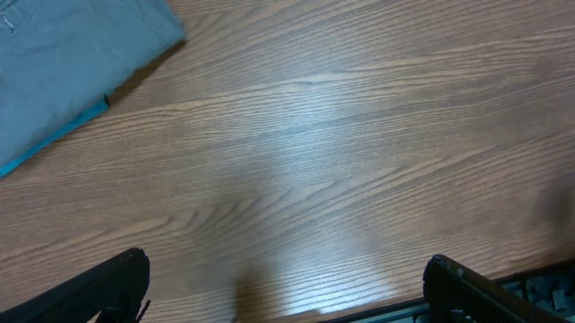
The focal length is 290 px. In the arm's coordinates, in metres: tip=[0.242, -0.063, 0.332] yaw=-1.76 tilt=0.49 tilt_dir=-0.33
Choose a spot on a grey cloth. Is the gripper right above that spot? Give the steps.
Grey cloth: pixel (76, 43)
Going straight down, the gripper lands at: (271, 190)
Error right in the picture ≈ -0.239 m
Error up in the picture ≈ 0.182 m
Picture right, in the arm's axes = (cos(yaw), sin(yaw)) = (cos(-1.76), sin(-1.76)) = (-0.188, -0.982)
Picture up, in the arm's axes = (-sin(yaw), cos(yaw)) = (0.982, -0.188)
Move = error right × picture right + error up × picture up = -0.239 × (-0.188, -0.982) + 0.182 × (0.982, -0.188) = (0.224, 0.200) m
New position = tip + move = (0.242, -0.063) + (0.224, 0.200) = (0.466, 0.137) m
Length of the move = √(0.224² + 0.200²) = 0.300 m
Lined up (within 0.02 m)? 0.300 ≥ 0.02, so no
